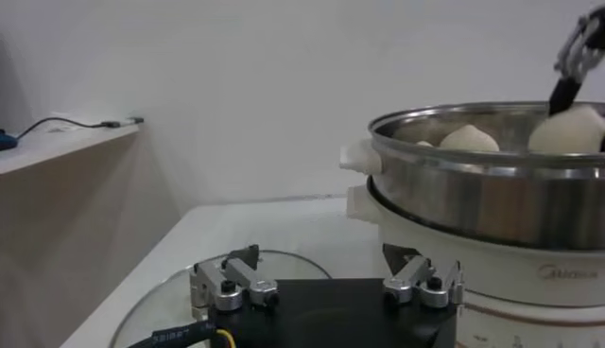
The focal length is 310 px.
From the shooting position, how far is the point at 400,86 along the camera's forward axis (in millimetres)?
643

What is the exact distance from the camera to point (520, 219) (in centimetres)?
22.6

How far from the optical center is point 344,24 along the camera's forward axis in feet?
2.008

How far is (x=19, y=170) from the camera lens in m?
0.739

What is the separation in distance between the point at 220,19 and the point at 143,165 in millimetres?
375

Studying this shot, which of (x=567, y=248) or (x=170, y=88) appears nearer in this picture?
(x=567, y=248)

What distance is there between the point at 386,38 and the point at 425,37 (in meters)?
0.077

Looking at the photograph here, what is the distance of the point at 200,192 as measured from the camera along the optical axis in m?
0.744

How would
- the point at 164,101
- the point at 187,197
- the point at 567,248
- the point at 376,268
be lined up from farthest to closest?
1. the point at 187,197
2. the point at 164,101
3. the point at 376,268
4. the point at 567,248

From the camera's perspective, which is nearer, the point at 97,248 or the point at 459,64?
the point at 459,64

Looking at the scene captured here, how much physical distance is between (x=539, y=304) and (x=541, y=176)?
0.366 feet

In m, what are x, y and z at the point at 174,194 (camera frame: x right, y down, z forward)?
(-0.316, 0.042, 0.748)

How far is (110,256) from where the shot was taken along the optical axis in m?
0.807

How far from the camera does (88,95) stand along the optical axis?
0.688 meters

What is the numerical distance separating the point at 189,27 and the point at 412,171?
57.4cm

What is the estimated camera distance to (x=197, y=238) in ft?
1.950

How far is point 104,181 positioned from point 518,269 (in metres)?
0.826

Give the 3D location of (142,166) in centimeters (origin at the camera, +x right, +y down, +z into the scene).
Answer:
(-38.6, -2.4, 73.0)

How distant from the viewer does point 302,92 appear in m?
0.660

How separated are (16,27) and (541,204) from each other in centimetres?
94.9

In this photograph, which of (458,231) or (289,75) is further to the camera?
(289,75)

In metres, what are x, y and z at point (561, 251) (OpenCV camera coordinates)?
(0.182, 0.053, 0.219)

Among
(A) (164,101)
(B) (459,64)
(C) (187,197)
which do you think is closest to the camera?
(B) (459,64)
